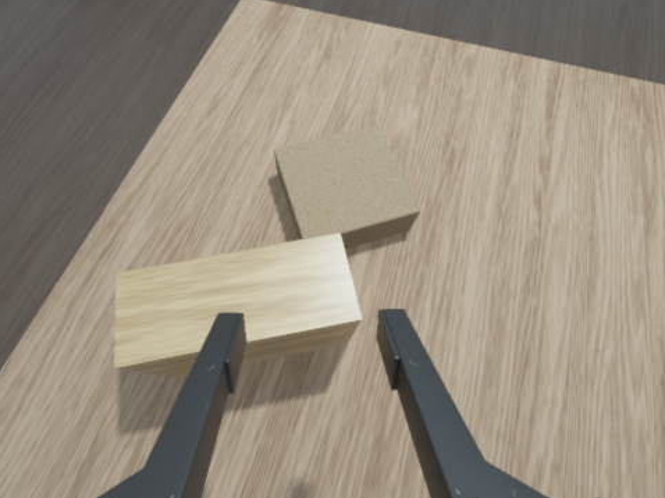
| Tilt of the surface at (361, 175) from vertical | 90° |
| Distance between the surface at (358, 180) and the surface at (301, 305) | 0.117 m |
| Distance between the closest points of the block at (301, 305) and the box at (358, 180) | 0.017 m |
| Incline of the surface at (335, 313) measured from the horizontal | 0° |
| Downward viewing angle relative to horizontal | 66° |
